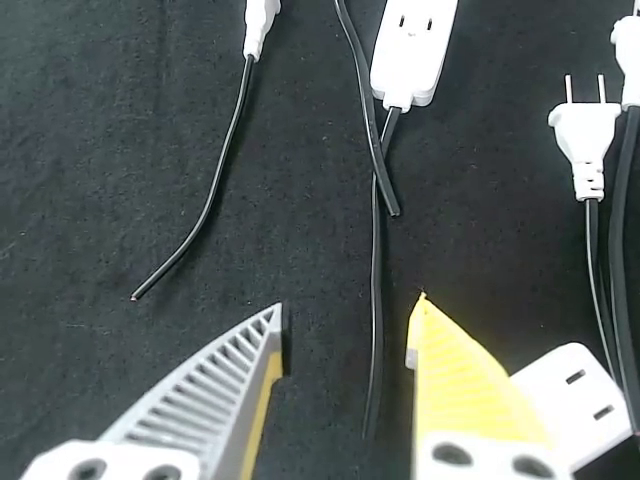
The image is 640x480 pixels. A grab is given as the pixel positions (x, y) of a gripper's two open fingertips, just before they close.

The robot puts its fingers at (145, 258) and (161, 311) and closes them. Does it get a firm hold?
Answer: Yes

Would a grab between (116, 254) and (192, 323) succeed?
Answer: Yes

